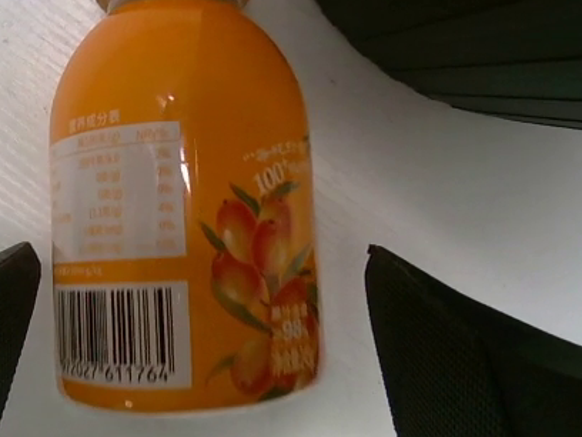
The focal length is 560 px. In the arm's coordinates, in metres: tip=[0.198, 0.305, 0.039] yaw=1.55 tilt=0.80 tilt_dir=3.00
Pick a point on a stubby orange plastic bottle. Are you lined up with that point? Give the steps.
Stubby orange plastic bottle: at (187, 293)
Where the gripper would land, going straight down: (200, 260)
Gap right in the image ≈ -0.006 m
Gap up in the image ≈ 0.004 m
Image right, in the arm's axes = (cos(yaw), sin(yaw)) = (cos(1.55), sin(1.55)) = (0.021, 1.000)
Image up, in the arm's axes = (-sin(yaw), cos(yaw)) = (-1.000, 0.021)
Move = gap right × image right + gap up × image up = -0.006 × (0.021, 1.000) + 0.004 × (-1.000, 0.021) = (-0.004, -0.006) m
Target = tip + move = (0.198, 0.305) + (-0.004, -0.006) = (0.194, 0.299) m
Length of the move = √((-0.004)² + (-0.006)²) = 0.007 m
Lined up (within 0.02 m)? 0.007 < 0.02, so yes
